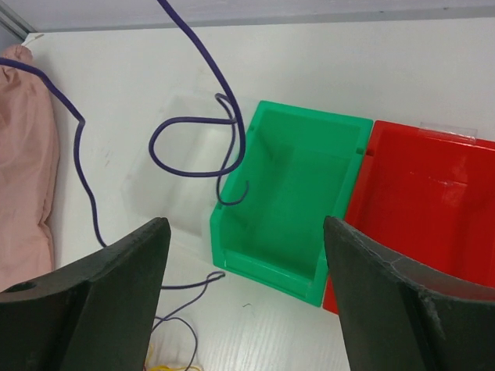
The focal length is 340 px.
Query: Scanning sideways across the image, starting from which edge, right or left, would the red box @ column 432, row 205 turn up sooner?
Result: right
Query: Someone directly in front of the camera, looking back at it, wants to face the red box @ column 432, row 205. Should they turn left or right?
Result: left
